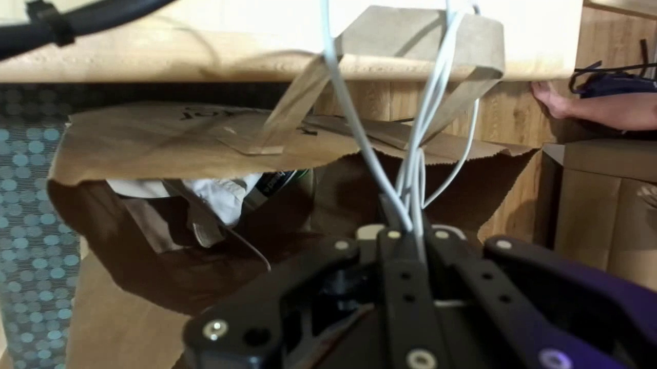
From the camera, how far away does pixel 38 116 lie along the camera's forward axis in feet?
1.338

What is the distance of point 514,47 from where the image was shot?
11.90 inches

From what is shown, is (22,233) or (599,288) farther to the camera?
(22,233)

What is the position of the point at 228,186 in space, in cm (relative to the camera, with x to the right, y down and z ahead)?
(-11.2, 0.1, 40.9)

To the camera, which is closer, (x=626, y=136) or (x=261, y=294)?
(x=261, y=294)

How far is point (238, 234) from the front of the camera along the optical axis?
0.480m

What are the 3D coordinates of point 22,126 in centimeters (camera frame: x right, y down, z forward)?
(-33.2, -6.4, 40.6)

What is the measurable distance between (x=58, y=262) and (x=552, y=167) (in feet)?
5.454

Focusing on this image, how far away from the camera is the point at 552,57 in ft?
1.069

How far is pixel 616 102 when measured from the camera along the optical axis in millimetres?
1332

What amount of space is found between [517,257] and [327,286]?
0.192ft

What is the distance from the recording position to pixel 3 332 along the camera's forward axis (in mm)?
469

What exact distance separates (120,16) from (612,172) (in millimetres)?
1582

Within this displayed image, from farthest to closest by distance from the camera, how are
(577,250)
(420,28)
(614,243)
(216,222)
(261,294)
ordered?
(577,250) → (614,243) → (216,222) → (420,28) → (261,294)

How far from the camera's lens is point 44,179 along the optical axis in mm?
425

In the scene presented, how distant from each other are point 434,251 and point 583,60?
5.797 feet

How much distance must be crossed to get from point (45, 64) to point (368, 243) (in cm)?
17.1

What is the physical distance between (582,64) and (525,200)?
1.932 feet

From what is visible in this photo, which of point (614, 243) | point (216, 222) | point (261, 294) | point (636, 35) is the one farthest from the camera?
point (636, 35)

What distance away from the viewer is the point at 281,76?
0.754ft

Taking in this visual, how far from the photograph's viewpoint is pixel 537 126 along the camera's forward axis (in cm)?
145.1

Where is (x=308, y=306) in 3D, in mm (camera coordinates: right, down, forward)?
(-6, 34, 107)
